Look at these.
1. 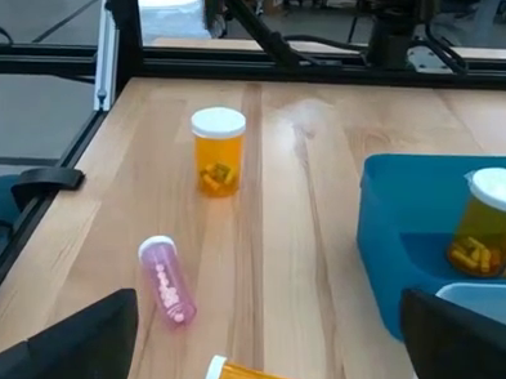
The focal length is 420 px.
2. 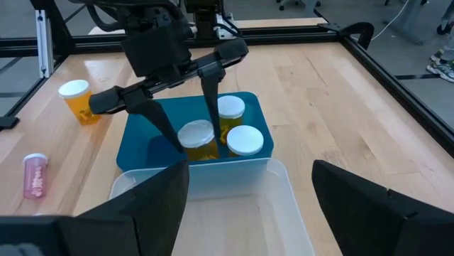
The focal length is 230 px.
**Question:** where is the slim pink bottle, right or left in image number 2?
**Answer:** left

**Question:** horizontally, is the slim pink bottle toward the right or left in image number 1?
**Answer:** left

